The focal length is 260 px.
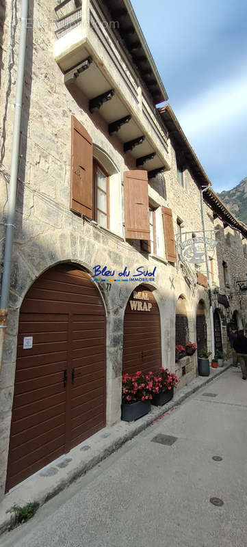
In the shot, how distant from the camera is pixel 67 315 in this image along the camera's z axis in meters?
4.13

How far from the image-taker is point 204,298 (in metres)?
11.8

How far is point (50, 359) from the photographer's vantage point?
3705mm

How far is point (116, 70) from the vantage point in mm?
5398

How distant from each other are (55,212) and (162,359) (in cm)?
526

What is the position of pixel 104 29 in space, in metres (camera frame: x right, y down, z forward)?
(-0.38, -4.87, 5.28)

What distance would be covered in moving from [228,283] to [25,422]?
14.5 metres

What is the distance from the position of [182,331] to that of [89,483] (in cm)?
639

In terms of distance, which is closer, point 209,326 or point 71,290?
point 71,290

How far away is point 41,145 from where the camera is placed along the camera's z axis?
394cm

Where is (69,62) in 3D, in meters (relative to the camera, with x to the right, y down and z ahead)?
(-0.94, -3.67, 4.60)

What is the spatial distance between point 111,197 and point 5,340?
4.17 m

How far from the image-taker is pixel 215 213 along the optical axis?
15.5m

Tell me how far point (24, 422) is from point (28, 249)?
6.98 ft

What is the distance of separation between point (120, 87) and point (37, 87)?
75.4 inches

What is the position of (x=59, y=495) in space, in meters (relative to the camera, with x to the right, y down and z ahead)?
(-0.75, 2.60, 3.11)

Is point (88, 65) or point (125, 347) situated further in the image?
point (125, 347)

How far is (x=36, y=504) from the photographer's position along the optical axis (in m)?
2.82

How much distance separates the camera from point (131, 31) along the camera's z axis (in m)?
6.64

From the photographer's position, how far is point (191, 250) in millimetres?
9297

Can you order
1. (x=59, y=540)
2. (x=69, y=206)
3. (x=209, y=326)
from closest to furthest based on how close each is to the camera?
(x=59, y=540) → (x=69, y=206) → (x=209, y=326)

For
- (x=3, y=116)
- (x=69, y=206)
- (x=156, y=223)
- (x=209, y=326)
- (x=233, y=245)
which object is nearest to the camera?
(x=3, y=116)

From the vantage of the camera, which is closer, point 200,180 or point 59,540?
point 59,540
